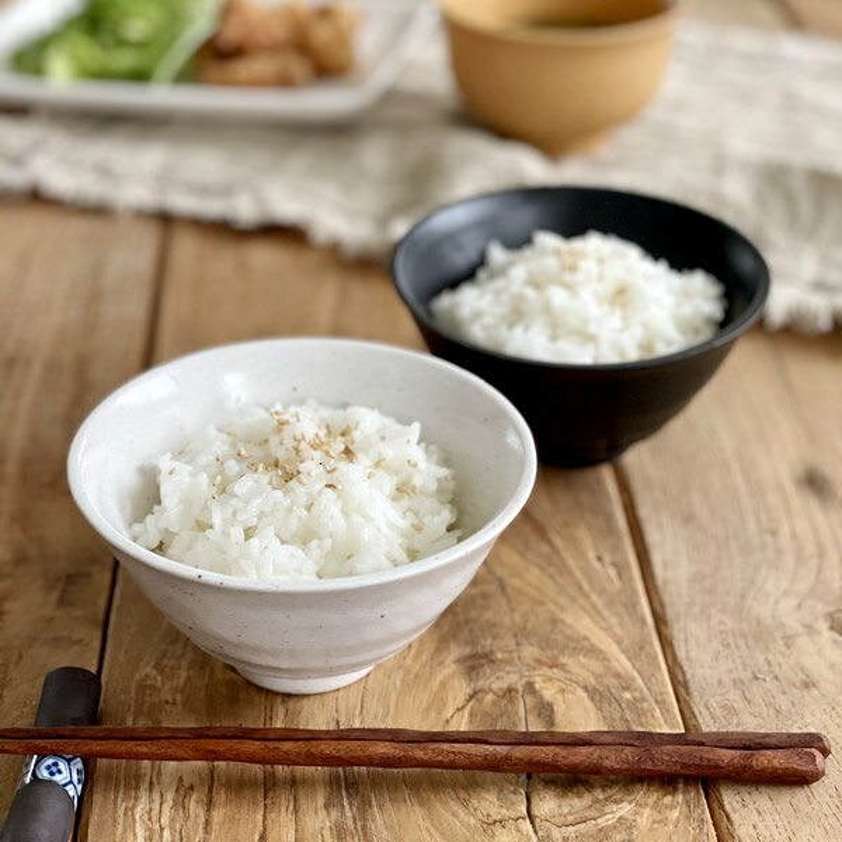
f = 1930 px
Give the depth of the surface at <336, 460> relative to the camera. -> 0.523 m
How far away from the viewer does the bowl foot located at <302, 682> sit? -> 0.520 m
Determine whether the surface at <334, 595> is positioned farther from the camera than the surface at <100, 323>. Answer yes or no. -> No
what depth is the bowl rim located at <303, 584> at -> 0.472 m
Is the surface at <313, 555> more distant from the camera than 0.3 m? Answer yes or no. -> Yes
